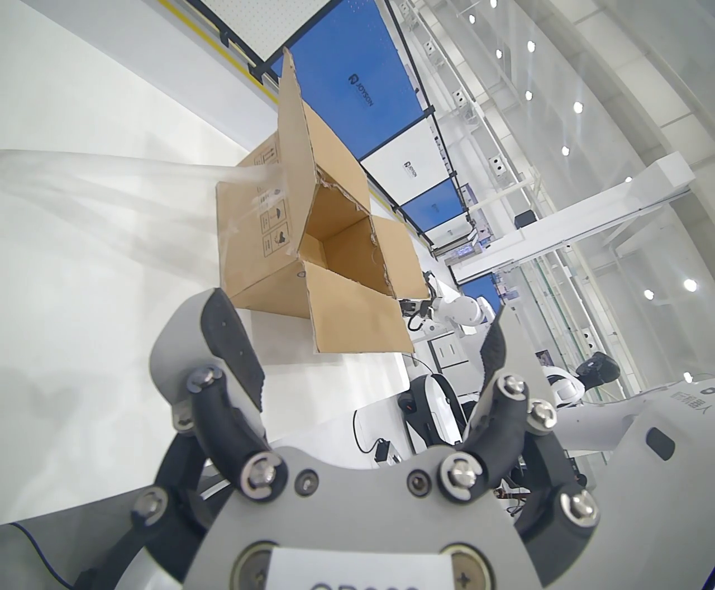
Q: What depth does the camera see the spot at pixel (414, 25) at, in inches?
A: Roughly 279.8 in
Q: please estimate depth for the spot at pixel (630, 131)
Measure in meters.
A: Roughly 6.157 m
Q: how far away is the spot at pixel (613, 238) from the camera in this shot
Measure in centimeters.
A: Roughly 755.2 cm
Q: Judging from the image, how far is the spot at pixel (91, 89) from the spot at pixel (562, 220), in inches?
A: Roughly 341.1 in
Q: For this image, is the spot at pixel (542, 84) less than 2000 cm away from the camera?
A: Yes
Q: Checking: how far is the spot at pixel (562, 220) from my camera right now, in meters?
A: Roughly 6.766 m
